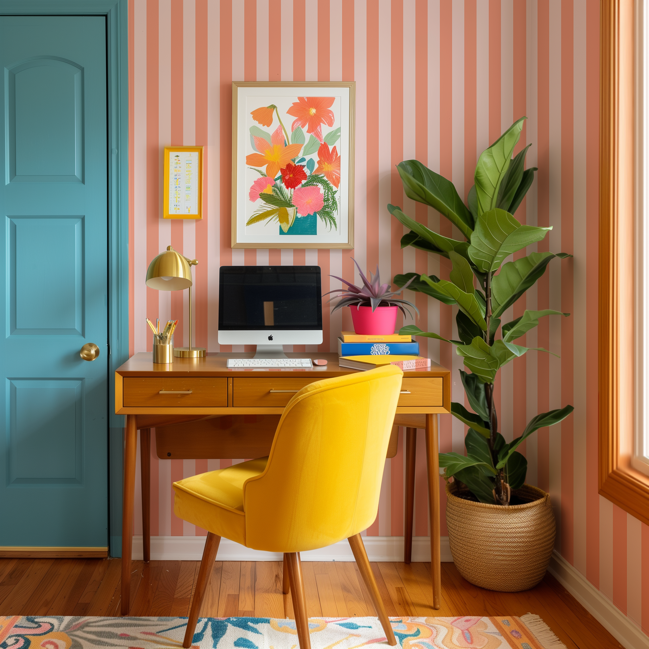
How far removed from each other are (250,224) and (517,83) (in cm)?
130

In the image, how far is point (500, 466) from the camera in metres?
1.97

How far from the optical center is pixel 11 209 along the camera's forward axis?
7.27ft

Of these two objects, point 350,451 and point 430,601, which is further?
point 430,601

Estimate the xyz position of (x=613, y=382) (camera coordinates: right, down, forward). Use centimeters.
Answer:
(93, 19, 171)

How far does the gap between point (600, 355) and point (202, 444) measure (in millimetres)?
1554

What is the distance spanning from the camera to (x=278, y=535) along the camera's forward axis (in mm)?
1366

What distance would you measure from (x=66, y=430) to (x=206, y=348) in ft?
2.23

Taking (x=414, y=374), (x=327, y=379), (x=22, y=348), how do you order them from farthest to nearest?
(x=22, y=348)
(x=414, y=374)
(x=327, y=379)

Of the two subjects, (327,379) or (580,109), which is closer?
(327,379)

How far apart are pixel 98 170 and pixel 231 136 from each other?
57 centimetres

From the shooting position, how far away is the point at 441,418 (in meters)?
2.29

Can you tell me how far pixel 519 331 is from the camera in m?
1.90

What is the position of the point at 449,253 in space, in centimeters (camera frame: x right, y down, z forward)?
(47, -26, 198)

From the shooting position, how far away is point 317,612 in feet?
6.07

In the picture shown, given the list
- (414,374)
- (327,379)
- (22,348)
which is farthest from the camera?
(22,348)

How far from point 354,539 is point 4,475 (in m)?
1.57

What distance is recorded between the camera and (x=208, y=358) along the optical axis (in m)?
2.09

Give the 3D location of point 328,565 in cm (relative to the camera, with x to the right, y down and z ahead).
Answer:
(2, 100, 220)

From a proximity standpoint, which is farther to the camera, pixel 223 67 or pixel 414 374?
pixel 223 67

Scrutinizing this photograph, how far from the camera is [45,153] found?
2215mm

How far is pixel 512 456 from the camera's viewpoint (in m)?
2.11

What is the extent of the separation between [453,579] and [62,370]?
5.95ft
